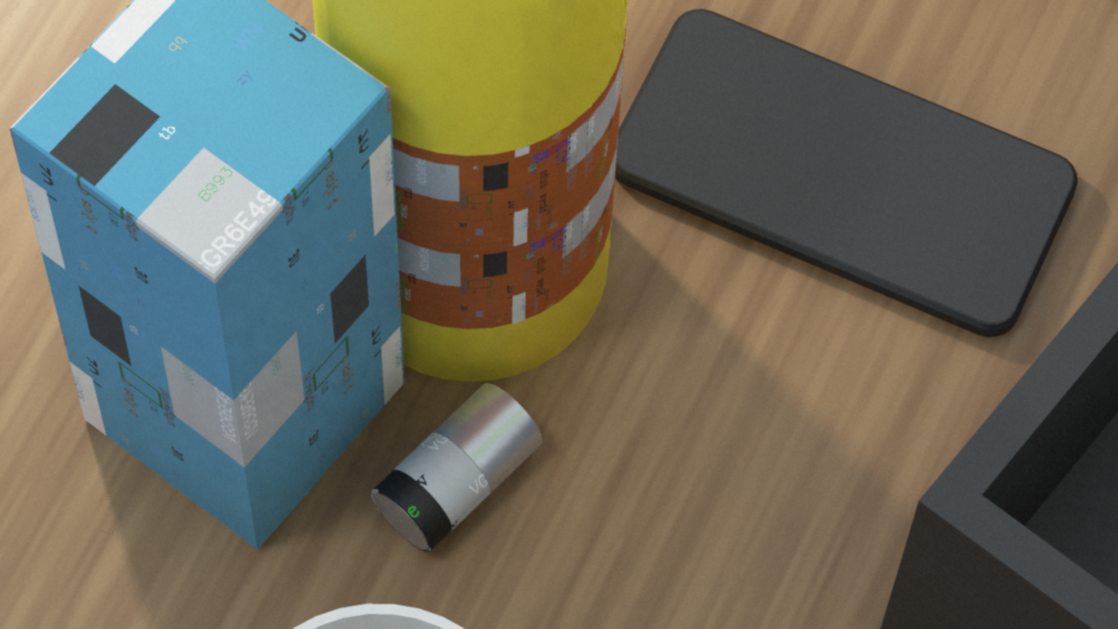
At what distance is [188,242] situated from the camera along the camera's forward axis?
0.926 m

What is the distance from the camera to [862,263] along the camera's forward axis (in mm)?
1136

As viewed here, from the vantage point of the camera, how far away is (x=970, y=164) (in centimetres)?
115.2

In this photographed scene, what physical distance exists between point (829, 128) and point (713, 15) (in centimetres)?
5.6

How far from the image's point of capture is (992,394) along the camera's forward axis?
1.127 meters

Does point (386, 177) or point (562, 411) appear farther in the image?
point (562, 411)

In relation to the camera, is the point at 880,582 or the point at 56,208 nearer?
the point at 56,208

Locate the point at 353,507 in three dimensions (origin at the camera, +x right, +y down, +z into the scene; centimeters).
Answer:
(-6.4, 6.0, 110.7)

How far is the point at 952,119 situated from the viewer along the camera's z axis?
3.802 ft

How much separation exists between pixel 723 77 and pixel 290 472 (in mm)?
203

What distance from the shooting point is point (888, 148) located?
115.4 centimetres

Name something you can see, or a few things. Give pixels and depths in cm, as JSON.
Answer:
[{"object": "battery", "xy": [457, 467], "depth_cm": 108.5}]

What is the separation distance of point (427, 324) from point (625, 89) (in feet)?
0.417

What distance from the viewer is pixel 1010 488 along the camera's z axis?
3.361 ft

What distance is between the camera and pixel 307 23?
117.9cm

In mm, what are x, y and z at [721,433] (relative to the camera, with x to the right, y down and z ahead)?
(51, 37, 1120)

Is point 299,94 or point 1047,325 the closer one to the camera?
point 299,94

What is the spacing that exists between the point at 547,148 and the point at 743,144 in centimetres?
17.2
